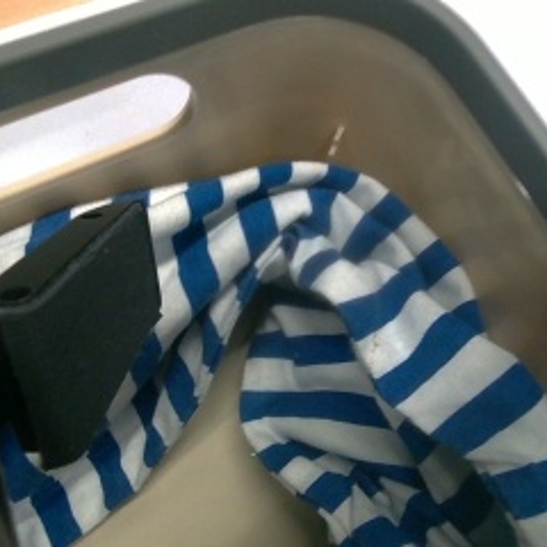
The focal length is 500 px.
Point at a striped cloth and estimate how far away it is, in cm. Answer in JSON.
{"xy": [404, 427], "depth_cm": 11.9}
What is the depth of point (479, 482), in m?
0.109
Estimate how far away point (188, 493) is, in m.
0.144
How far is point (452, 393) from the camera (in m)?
0.108
